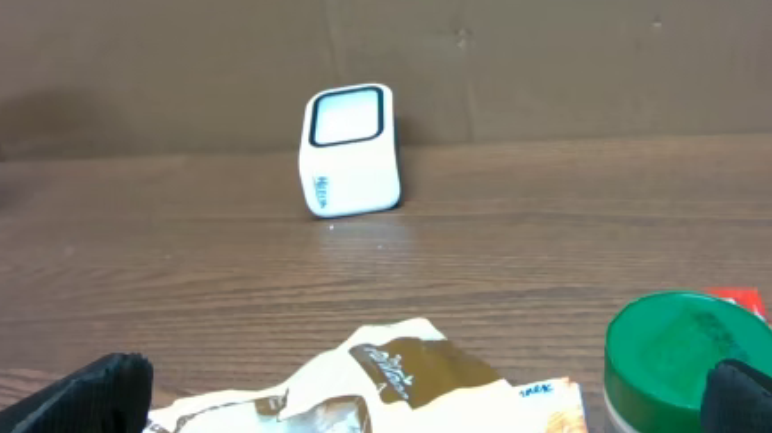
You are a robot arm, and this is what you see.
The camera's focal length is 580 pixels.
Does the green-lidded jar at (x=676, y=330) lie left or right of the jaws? That's right.
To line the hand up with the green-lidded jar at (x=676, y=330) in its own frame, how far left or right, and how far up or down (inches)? It's 3.8 in to the right and 3.1 in down.
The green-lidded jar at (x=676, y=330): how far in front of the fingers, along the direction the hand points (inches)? 4.3 in in the pointing direction.
